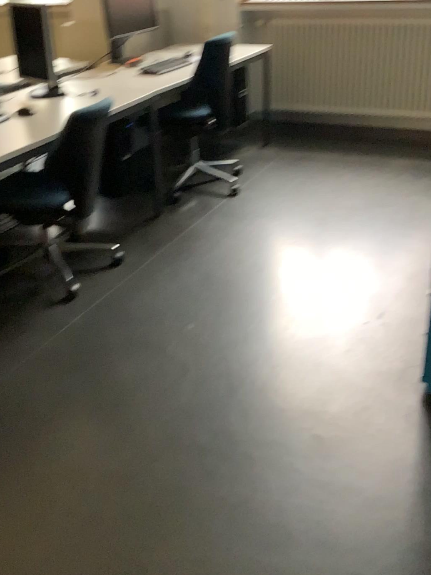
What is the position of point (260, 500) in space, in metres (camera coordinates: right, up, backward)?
(0.13, -0.60, -1.95)

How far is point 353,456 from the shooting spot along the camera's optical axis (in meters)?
2.10

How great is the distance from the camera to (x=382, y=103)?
4.94 metres

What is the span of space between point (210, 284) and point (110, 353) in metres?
0.67

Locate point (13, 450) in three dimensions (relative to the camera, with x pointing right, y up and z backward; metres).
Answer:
(-0.65, -0.52, -2.14)

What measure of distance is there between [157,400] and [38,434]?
0.41m

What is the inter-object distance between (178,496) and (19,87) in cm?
229

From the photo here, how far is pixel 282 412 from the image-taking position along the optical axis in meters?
2.28

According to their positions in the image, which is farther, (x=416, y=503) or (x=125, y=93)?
(x=125, y=93)

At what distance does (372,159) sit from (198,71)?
136 centimetres

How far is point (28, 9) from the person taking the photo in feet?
10.9

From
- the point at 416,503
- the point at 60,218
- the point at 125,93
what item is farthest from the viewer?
the point at 125,93

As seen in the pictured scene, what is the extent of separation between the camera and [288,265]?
321 cm

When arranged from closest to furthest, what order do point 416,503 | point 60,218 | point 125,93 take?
1. point 416,503
2. point 60,218
3. point 125,93

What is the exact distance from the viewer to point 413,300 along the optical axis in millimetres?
2905

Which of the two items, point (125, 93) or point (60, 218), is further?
point (125, 93)

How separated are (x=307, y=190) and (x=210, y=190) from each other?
23.2 inches

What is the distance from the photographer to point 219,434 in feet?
7.18

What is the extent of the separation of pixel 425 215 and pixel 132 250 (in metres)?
1.59

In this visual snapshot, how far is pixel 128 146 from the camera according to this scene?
3.75 meters

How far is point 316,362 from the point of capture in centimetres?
251

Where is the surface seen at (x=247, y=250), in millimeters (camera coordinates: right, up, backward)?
(163, 190, -3377)
